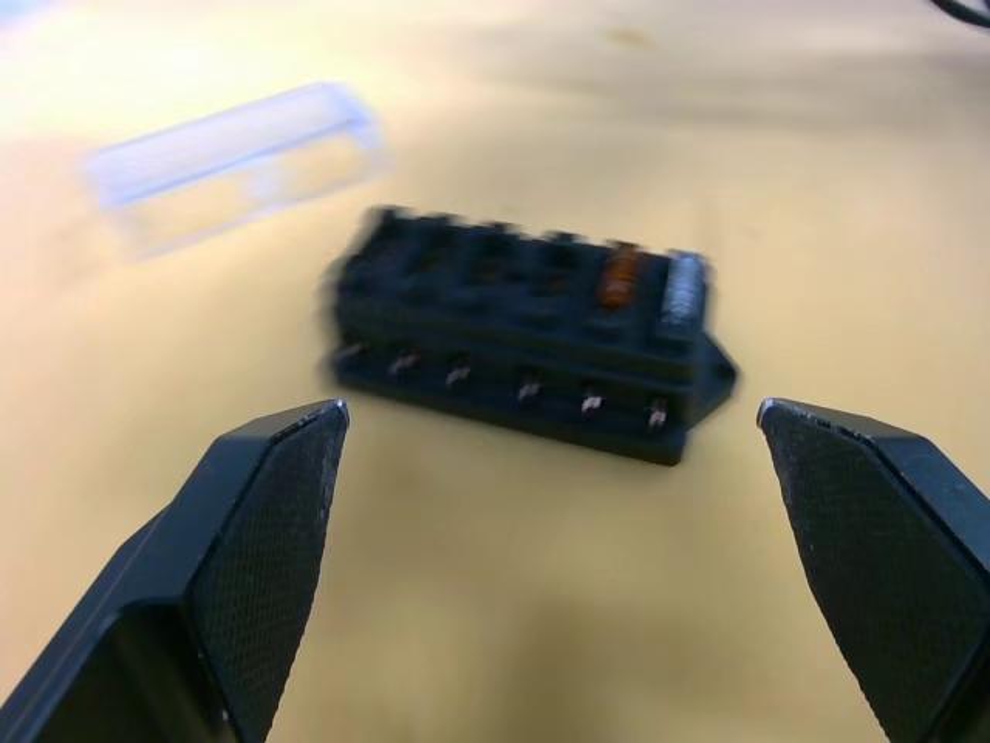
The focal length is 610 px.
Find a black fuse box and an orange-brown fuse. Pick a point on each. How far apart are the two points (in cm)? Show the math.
Black fuse box: at (559, 336), depth ~ 13.9 cm
Orange-brown fuse: at (616, 290), depth ~ 14.4 cm
Gap in the image plane ~ 1.8 cm
Depth gap = 14.4 - 13.9 = 0.5 cm
Straight-line distance = sqrt(gap in the image plane**2 + depth gap**2) = sqrt(1.8**2 + 0.5**2) = 1.9 cm
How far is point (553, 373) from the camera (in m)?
0.144
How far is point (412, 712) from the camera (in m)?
0.109
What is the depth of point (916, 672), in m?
0.065
